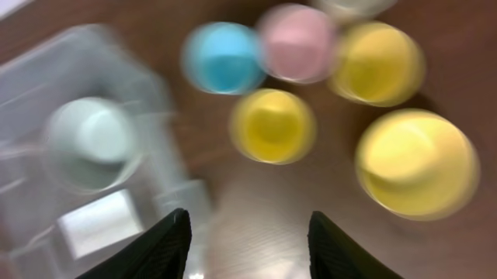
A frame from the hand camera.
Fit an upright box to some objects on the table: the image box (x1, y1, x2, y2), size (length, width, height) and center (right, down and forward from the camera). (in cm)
1. yellow cup: [328, 22, 425, 107]; [12.0, 8.0, 8.2]; [15.8, -7.5, 28.9] cm
2. yellow cup: [230, 89, 315, 164]; [11.4, 7.6, 8.2]; [2.8, -1.6, 30.9] cm
3. blue cup: [182, 22, 266, 95]; [12.9, 7.8, 8.4]; [-3.8, -9.7, 31.1] cm
4. yellow cup: [356, 109, 479, 220]; [15.4, 12.2, 4.1]; [21.0, 3.9, 30.9] cm

